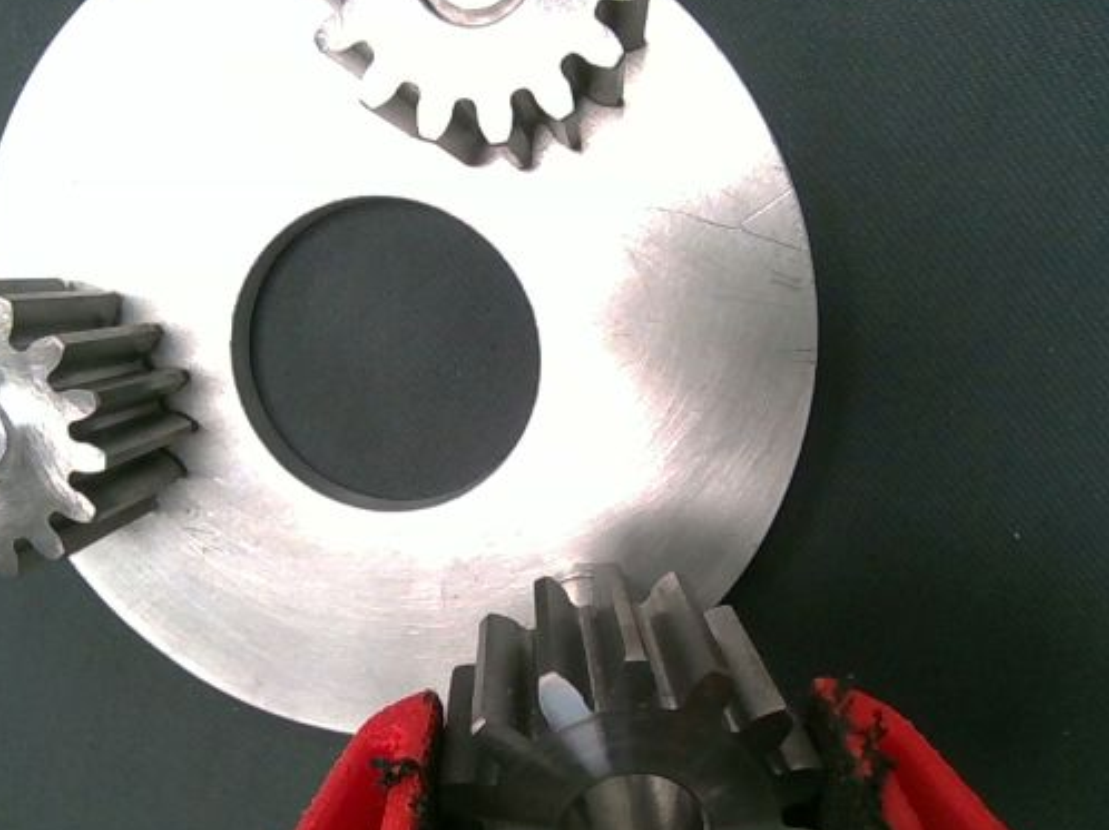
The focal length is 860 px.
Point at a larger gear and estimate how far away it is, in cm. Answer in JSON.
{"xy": [629, 757], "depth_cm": 8.4}
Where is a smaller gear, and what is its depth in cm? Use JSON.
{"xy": [12, 428], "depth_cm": 11.6}
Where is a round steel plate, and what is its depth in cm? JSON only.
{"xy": [183, 123], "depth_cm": 13.0}
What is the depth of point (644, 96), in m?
0.126
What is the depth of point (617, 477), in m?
0.141
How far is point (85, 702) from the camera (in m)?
0.163
